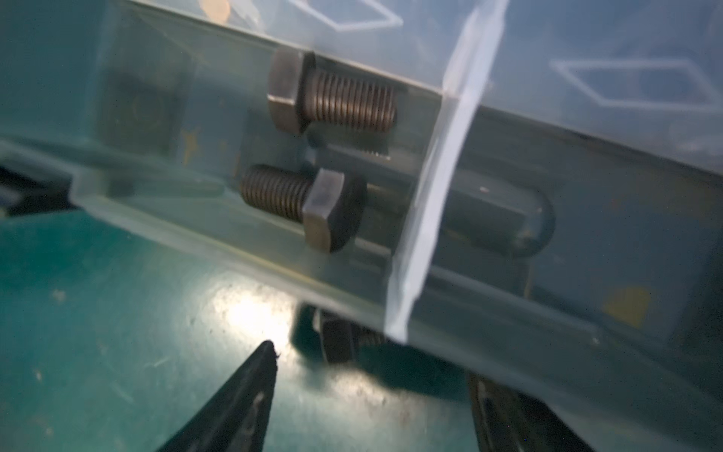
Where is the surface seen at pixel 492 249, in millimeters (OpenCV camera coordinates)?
(49, 11, 94)

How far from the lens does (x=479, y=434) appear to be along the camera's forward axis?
87 millimetres

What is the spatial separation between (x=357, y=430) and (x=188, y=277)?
9.4 cm

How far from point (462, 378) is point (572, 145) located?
0.291 feet

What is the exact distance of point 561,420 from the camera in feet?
0.205

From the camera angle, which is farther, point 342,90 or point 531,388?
point 342,90

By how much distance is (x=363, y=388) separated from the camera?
102 mm

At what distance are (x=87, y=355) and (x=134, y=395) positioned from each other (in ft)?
0.096

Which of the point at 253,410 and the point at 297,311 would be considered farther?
the point at 297,311

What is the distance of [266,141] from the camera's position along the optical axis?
0.103 meters

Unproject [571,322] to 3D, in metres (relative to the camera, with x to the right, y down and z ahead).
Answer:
(0.075, 0.034, 0.089)

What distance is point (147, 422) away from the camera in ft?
0.379

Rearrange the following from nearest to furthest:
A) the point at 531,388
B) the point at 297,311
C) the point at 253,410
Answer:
the point at 531,388 < the point at 253,410 < the point at 297,311

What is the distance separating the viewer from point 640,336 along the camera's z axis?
8.8 cm

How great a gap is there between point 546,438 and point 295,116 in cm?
10.4

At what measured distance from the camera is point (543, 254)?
0.092 metres

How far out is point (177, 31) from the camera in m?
0.106
